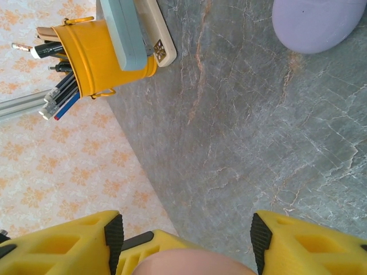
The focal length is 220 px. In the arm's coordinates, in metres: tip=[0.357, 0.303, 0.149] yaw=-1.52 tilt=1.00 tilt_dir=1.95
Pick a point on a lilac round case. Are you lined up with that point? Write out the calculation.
Lilac round case: at (318, 23)
Spot straight below the gripper: (346, 116)
Offset right in the image ≈ -0.030 m
Offset up in the image ≈ 0.054 m
Image right, in the arm's axes = (cos(yaw), sin(yaw)) = (cos(-1.52), sin(-1.52)) = (0.051, -0.999)
Image up, in the arm's axes = (-sin(yaw), cos(yaw)) = (0.999, 0.051)
Move = offset right · image right + offset up · image up = -0.030 · (0.051, -0.999) + 0.054 · (0.999, 0.051) = (0.052, 0.033) m
New position = tip + move = (0.357, 0.303) + (0.052, 0.033) = (0.409, 0.336) m
Distance to move = √(0.052² + 0.033²) = 0.062 m
Lined up (within 0.02 m)? 0.062 ≥ 0.02, so no
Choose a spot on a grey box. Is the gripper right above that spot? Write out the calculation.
Grey box: at (128, 31)
Spot straight below the gripper: (346, 116)
Offset right in the image ≈ -0.220 m
Offset up in the image ≈ 0.010 m
Image right, in the arm's axes = (cos(yaw), sin(yaw)) = (cos(-1.52), sin(-1.52)) = (0.051, -0.999)
Image up, in the arm's axes = (-sin(yaw), cos(yaw)) = (0.999, 0.051)
Move = offset right · image right + offset up · image up = -0.220 · (0.051, -0.999) + 0.010 · (0.999, 0.051) = (-0.001, 0.220) m
New position = tip + move = (0.357, 0.303) + (-0.001, 0.220) = (0.356, 0.523) m
Distance to move = √((-0.001)² + 0.220²) = 0.220 m
Lined up (within 0.02 m)? 0.220 ≥ 0.02, so no
